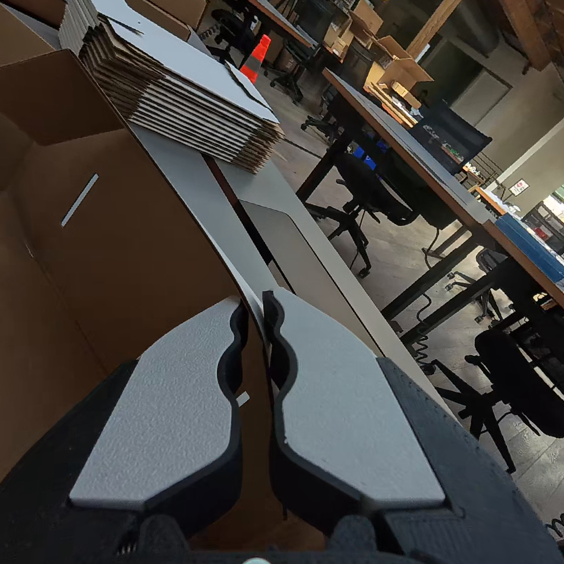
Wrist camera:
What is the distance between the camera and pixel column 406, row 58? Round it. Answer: 4.7 m
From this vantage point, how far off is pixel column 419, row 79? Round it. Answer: 4.9 m
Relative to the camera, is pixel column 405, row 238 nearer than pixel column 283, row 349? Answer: no
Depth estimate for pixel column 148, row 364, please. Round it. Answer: 0.1 m
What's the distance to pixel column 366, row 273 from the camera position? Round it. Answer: 2.6 m
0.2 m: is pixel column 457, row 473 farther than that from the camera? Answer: no
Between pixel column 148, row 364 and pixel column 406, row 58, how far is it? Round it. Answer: 5.4 m
